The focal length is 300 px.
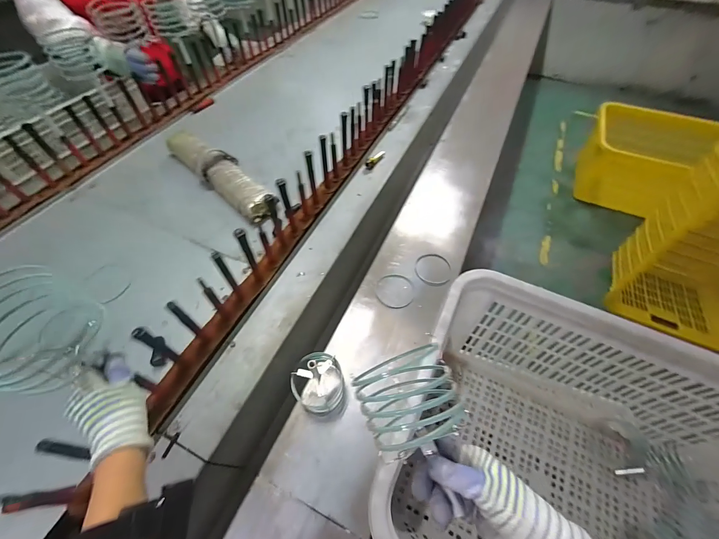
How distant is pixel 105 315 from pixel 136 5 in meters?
0.789

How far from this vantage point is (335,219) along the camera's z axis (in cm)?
75.9

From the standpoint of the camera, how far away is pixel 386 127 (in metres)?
0.982

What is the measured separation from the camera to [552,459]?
0.815 metres

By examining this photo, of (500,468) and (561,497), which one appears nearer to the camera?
(500,468)

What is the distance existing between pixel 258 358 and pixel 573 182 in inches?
81.25

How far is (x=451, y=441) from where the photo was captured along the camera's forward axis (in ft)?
1.114

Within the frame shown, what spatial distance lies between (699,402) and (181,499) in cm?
97.4

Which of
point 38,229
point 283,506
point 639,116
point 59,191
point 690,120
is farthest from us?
point 639,116

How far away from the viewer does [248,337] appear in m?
0.577

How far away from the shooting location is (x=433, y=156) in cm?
120.6

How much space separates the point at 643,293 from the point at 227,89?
1.962 metres

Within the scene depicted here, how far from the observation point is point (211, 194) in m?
0.869

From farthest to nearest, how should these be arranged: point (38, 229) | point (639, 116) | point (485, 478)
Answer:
point (639, 116) → point (38, 229) → point (485, 478)

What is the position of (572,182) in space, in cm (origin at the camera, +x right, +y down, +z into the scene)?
(128.3, -52.7, 182.9)

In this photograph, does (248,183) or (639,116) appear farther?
(639,116)

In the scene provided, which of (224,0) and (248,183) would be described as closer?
(248,183)

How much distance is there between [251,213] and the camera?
735 millimetres

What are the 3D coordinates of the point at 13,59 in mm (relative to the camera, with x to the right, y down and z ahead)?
(-758, -461, 666)

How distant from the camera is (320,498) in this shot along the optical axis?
0.591m

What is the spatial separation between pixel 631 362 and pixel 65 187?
1.463 meters

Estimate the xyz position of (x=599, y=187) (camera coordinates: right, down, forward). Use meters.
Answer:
(1.293, -0.441, 1.634)

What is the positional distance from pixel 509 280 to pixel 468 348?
1.093 ft
